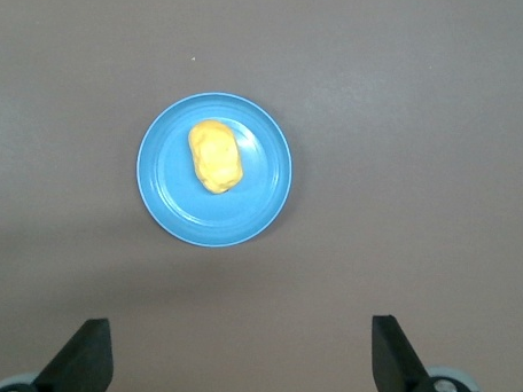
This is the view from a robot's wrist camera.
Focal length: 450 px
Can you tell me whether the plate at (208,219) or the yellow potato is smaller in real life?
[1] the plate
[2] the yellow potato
2
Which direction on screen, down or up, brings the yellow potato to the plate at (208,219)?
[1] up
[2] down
2
